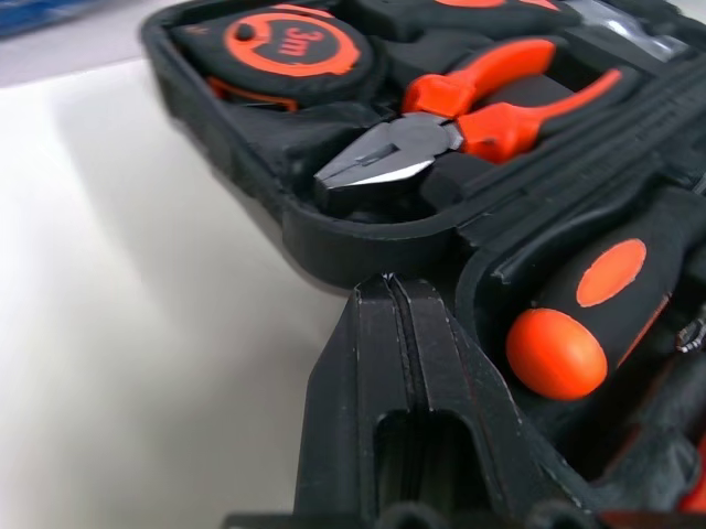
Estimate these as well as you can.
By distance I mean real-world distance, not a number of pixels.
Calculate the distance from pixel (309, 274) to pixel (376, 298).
Going straight from pixel (309, 274) to pixel (376, 298) covers 42 mm.
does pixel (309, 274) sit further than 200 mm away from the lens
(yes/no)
No.
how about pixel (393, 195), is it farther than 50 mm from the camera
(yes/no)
Yes.
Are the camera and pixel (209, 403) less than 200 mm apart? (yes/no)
Yes.
